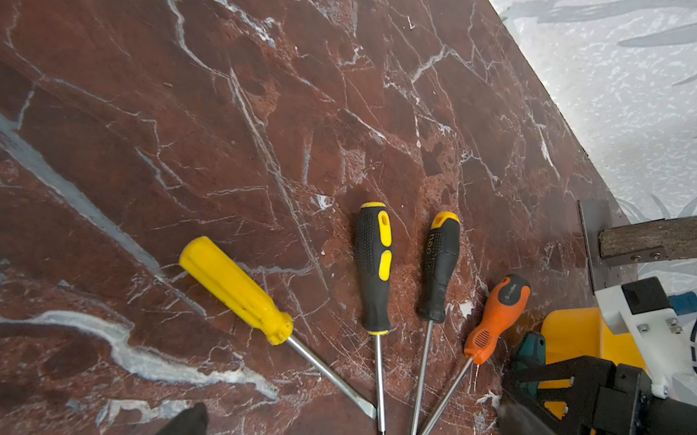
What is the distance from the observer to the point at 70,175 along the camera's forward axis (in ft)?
0.470

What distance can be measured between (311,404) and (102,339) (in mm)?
113

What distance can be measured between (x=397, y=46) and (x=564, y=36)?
333 millimetres

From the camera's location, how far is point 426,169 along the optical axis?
297mm

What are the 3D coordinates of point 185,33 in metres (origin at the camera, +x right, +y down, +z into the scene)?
(-0.090, -0.094, 0.187)

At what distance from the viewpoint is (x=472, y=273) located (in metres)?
0.312

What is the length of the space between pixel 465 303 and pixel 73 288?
281mm

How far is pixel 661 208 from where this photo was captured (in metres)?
0.688

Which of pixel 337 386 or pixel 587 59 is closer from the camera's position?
pixel 337 386

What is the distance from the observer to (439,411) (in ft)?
0.794

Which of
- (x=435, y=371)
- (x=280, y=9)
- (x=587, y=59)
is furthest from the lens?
(x=587, y=59)

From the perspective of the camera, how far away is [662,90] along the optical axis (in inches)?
19.67

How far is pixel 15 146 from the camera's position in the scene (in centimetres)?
13.4

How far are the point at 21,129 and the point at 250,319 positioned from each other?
0.121 m

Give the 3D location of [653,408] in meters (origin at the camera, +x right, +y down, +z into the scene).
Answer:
(0.210, 0.124, 0.212)

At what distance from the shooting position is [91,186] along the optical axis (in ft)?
0.482

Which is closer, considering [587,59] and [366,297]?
[366,297]
